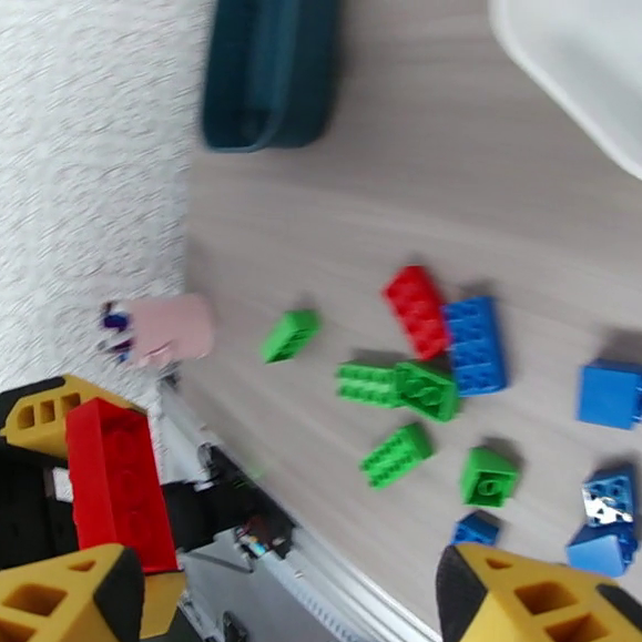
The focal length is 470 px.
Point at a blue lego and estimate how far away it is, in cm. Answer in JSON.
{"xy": [474, 352], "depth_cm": 29.4}
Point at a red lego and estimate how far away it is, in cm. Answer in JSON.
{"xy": [116, 492], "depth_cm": 14.5}
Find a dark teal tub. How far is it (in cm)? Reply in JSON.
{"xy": [289, 57], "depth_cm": 33.1}
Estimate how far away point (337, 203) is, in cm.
40.6
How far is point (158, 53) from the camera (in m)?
0.612
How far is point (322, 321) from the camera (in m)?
0.447
